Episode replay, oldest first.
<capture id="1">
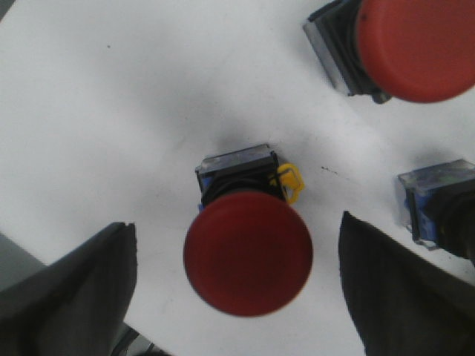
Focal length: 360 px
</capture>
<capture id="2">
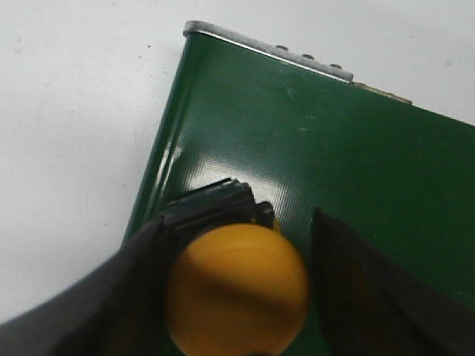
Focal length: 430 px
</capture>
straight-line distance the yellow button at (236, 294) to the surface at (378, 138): 12.5cm
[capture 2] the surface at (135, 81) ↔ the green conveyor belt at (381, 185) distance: 15.2cm
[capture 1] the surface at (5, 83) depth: 16.8cm
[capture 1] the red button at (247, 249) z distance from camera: 10.6cm
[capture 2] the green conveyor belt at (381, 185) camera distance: 20.5cm
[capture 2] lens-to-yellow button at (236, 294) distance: 11.0cm
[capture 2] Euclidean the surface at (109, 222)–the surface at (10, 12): 13.3cm
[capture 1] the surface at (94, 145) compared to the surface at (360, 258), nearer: the surface at (360, 258)
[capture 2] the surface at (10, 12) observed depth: 24.3cm
